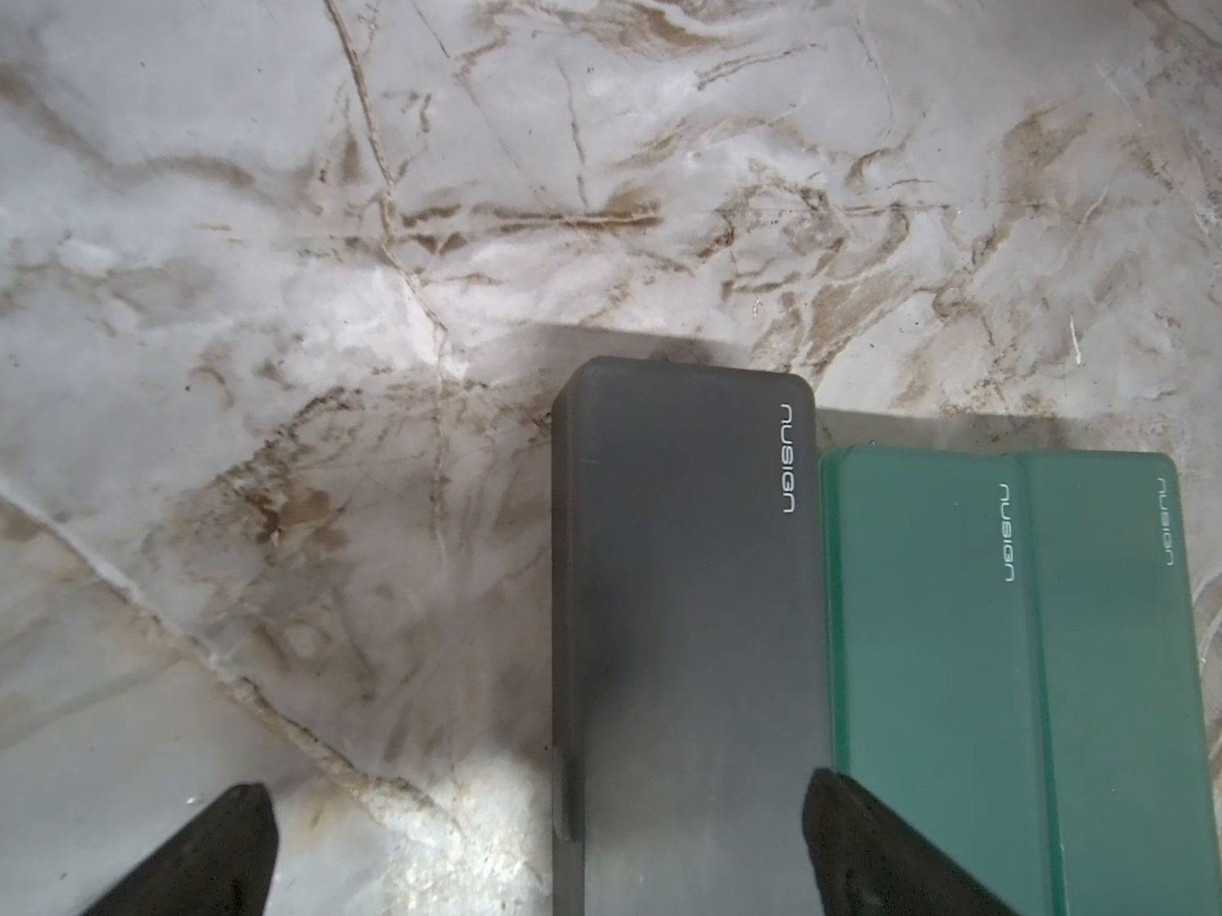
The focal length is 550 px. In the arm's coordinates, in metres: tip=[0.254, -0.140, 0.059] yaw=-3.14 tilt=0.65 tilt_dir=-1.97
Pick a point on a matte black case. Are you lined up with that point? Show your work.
Matte black case: at (689, 579)
Going straight down, the gripper lands at: (487, 727)
Error right in the image ≈ 0.044 m
Error up in the image ≈ 0.035 m
Image right, in the arm's axes = (cos(yaw), sin(yaw)) = (cos(-3.14), sin(-3.14)) = (-1.000, -0.002)
Image up, in the arm's axes = (-sin(yaw), cos(yaw)) = (0.002, -1.000)
Move = error right × image right + error up × image up = 0.044 × (-1.000, -0.002) + 0.035 × (0.002, -1.000) = (-0.044, -0.035) m
Target = tip + move = (0.254, -0.140) + (-0.044, -0.035) = (0.210, -0.175) m
Length of the move = √((-0.044)² + (-0.035)²) = 0.056 m
Lined up (within 0.02 m)? 0.056 ≥ 0.02, so no
